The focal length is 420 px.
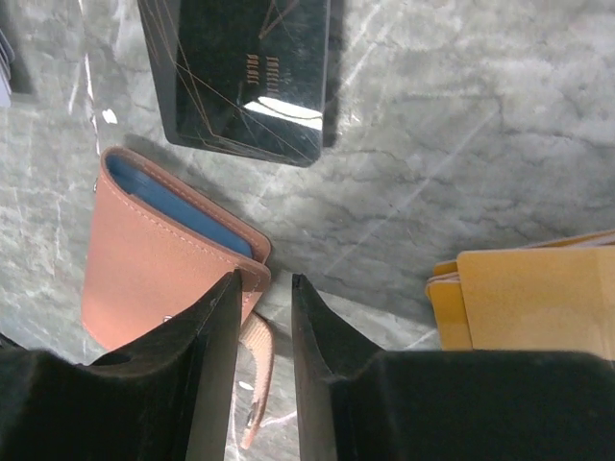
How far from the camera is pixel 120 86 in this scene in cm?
14.4

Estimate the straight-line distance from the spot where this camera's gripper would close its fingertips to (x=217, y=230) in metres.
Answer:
0.03

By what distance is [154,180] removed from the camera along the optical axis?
156mm

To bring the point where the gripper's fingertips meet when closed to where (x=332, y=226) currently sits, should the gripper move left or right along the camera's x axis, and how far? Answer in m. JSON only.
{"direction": "right", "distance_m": 0.023}

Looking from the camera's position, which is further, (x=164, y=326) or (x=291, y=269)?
(x=291, y=269)

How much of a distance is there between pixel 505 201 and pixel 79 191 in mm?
175

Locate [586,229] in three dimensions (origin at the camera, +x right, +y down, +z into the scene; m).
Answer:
(0.068, 0.000, 0.106)

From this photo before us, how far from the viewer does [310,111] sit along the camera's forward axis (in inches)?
4.43

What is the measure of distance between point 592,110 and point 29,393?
0.363ft

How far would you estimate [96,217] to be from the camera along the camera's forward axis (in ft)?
0.55

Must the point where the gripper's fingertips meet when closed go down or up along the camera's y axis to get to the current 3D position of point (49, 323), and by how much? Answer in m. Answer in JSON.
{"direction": "down", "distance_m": 0.048}

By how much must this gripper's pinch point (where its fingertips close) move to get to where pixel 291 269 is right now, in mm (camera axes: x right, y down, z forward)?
(9, -3, 7)

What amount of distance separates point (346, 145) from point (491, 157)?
0.124 ft

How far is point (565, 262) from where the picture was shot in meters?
0.11

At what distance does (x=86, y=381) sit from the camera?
0.04 m

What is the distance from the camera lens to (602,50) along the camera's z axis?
0.286 ft

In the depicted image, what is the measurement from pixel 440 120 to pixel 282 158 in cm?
4.5

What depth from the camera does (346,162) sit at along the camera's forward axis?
12.3cm

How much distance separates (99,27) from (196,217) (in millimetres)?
72

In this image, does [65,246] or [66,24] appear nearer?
[66,24]

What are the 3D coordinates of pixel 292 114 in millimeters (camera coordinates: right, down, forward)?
(-4, -32, 115)

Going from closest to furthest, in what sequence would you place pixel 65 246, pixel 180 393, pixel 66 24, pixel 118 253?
pixel 180 393, pixel 66 24, pixel 118 253, pixel 65 246

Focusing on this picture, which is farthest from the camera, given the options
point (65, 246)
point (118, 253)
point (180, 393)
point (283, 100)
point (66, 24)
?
point (65, 246)

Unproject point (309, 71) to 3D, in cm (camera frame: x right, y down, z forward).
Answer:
(0.0, -4.1, 10.7)

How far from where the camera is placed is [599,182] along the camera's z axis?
0.10 metres

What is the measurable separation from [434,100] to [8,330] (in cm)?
38.2

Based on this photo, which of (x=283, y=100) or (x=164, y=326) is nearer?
(x=164, y=326)
